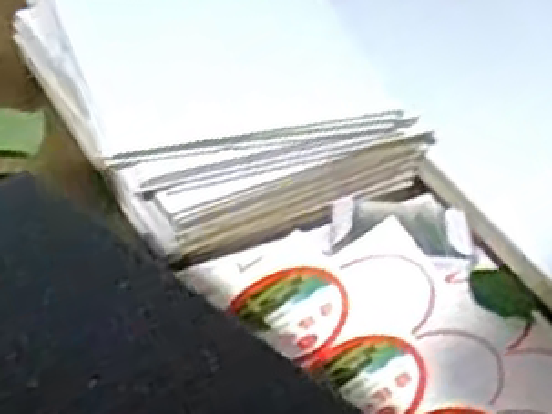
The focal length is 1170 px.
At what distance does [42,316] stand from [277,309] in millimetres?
224

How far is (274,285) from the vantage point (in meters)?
0.602

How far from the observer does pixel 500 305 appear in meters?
0.621

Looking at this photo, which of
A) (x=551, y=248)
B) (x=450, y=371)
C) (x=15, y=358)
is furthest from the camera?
(x=551, y=248)

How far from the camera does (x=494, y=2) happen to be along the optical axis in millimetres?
784

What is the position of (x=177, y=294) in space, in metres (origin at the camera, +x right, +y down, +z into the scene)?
(-0.033, 0.029, 0.394)

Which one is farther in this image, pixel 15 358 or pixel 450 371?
pixel 450 371

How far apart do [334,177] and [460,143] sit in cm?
14.9

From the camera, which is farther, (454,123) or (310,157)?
(454,123)

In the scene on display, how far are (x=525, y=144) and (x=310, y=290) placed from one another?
0.211 m

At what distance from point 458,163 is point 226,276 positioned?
0.206m

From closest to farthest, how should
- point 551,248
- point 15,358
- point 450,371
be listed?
1. point 15,358
2. point 450,371
3. point 551,248

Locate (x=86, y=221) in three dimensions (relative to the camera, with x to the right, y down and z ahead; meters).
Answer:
(-0.065, 0.005, 0.400)

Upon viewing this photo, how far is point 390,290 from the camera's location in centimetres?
60.2

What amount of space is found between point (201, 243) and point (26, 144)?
141 mm

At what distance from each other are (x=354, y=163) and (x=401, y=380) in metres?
0.122

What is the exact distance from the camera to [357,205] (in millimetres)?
636

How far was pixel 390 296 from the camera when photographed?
59.9 centimetres

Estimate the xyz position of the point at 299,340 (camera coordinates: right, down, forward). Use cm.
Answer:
(1.2, 6.6, 58.3)

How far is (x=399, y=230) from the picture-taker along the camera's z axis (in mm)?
622

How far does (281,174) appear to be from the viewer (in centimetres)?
60.9

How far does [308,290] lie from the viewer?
1.965ft

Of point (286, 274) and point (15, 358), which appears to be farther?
point (286, 274)
